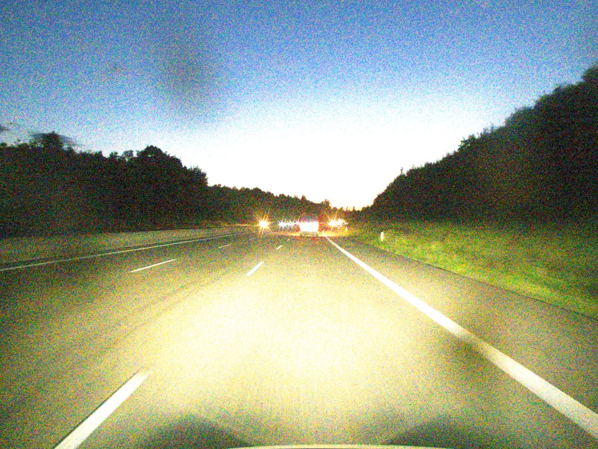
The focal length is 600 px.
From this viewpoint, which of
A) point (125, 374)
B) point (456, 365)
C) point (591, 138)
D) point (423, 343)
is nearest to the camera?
point (125, 374)

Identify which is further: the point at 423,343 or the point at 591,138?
the point at 591,138

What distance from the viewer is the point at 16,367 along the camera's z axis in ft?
20.5

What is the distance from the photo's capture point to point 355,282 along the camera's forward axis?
15.7m

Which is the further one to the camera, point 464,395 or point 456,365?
point 456,365

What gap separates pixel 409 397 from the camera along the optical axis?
536 cm

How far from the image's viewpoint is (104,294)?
40.9 feet

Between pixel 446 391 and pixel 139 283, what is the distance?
10.5 meters

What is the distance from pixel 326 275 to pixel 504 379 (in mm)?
11738

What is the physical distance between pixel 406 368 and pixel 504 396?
120 centimetres

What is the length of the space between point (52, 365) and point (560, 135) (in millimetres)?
41273

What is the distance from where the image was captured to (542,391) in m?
5.51

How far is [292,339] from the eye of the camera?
793cm

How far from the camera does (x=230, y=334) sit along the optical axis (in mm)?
8257

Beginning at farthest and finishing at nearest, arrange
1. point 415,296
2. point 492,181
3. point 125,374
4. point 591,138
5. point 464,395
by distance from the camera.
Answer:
1. point 492,181
2. point 591,138
3. point 415,296
4. point 125,374
5. point 464,395

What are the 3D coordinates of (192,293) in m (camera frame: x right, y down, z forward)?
(-2.23, 1.39, 12.71)

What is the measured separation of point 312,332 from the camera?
8449 millimetres

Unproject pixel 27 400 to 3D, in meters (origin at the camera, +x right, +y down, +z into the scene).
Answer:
(-2.30, 1.42, 5.18)

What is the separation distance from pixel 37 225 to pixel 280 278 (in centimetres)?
6353

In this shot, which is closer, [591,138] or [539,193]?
[539,193]

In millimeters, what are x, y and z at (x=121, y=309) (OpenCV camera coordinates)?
(-3032, 1389, 10419)

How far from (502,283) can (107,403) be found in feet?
41.8

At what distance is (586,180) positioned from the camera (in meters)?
26.8
